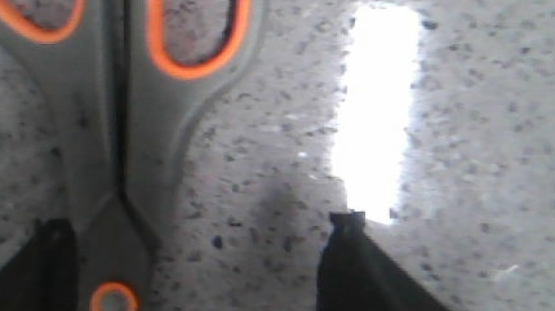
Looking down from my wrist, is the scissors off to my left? yes
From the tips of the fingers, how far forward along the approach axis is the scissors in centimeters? The scissors: 3.5 cm.
